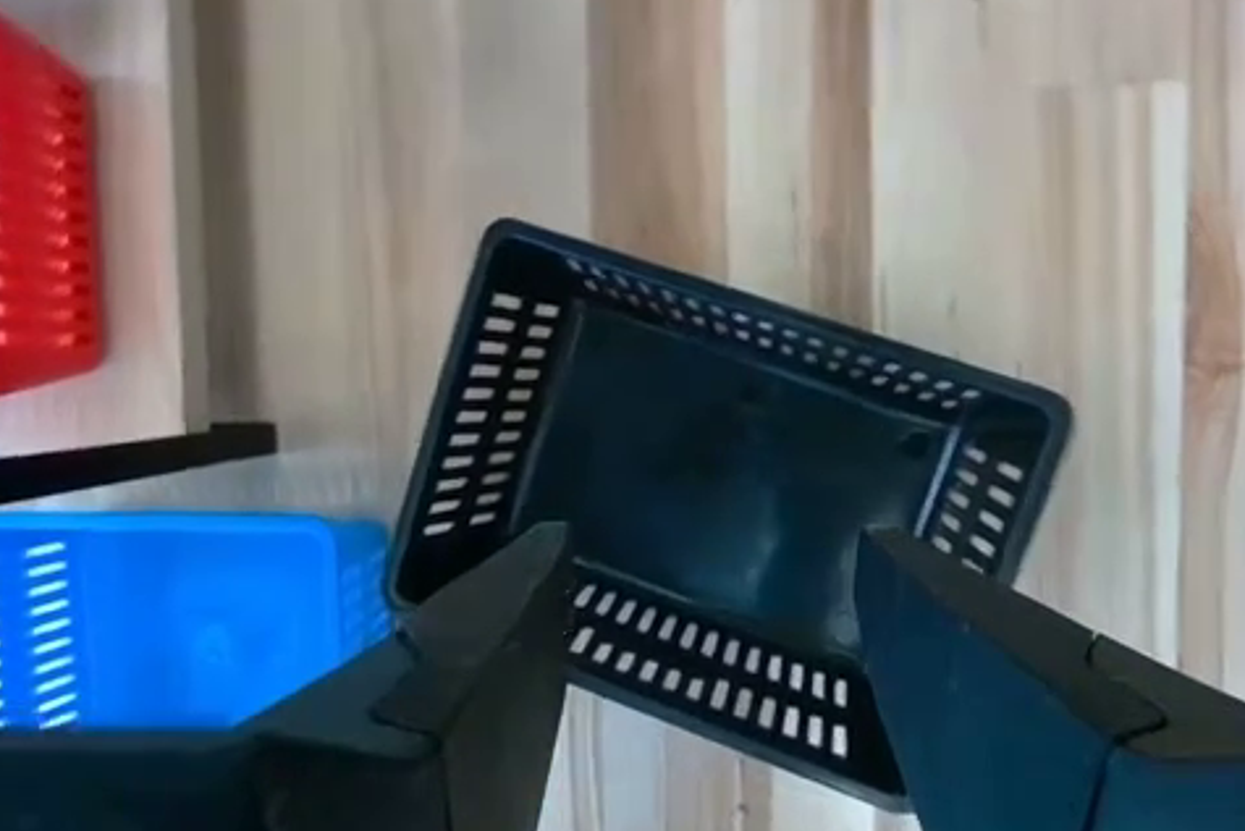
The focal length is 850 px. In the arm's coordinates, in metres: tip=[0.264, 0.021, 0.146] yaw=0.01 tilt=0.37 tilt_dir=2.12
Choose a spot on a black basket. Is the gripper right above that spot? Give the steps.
Black basket: pixel (724, 507)
Where the gripper would land: (789, 460)
Error right in the image ≈ -0.021 m
Error up in the image ≈ -0.016 m
Image right, in the arm's axes = (cos(yaw), sin(yaw)) = (cos(0.01), sin(0.01)) = (1.000, 0.010)
Image up, in the arm's axes = (-sin(yaw), cos(yaw)) = (-0.010, 1.000)
Move = error right * image right + error up * image up = -0.021 * (1.000, 0.010) + (-0.016) * (-0.010, 1.000) = (-0.021, -0.016) m
New position = tip + move = (0.264, 0.021) + (-0.021, -0.016) = (0.243, 0.005) m
Distance to move = sqrt((-0.021)^2 + (-0.016)^2) = 0.026 m
Lined up (within 0.02 m)? 0.026 >= 0.02, so no
